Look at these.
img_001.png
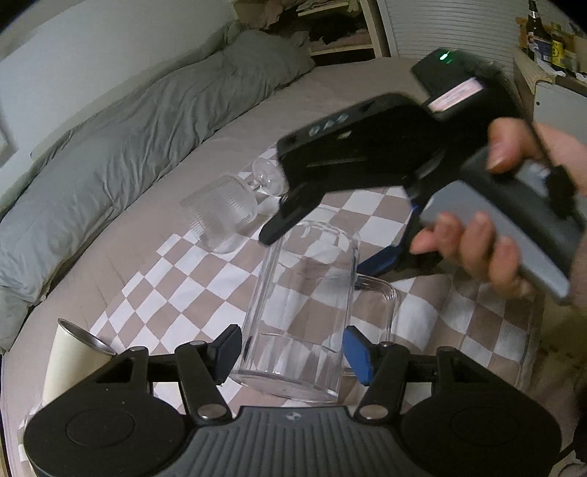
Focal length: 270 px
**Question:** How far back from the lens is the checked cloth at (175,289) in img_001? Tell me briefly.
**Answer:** Maybe 0.312 m.

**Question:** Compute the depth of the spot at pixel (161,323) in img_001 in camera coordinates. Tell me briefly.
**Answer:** Approximately 0.283 m.

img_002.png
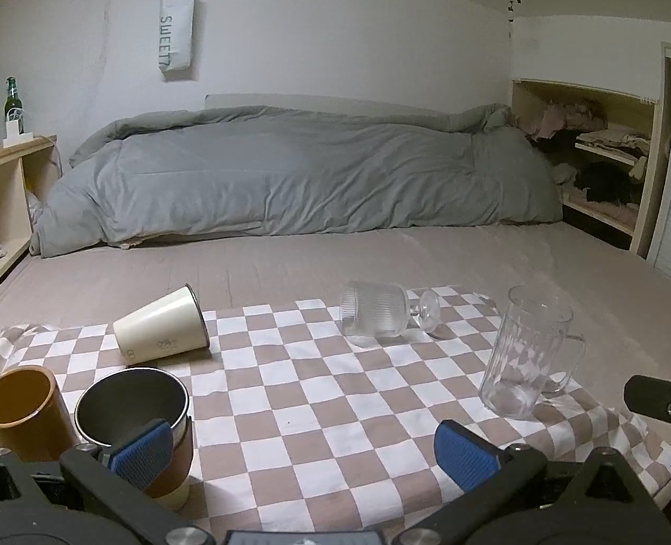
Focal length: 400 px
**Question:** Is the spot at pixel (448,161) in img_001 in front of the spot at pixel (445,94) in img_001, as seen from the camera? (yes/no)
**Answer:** No.

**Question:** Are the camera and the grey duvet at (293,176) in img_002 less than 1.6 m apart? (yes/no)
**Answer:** Yes.

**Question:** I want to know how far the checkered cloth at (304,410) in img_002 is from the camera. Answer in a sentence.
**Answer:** It's about 0.394 m away.

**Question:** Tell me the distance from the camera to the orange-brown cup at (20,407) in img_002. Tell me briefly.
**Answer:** 0.227 m or so.

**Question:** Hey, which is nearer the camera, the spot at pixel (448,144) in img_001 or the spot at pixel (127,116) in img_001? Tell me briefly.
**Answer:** The spot at pixel (448,144) in img_001.

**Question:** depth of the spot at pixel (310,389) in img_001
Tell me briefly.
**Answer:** Maybe 0.135 m.

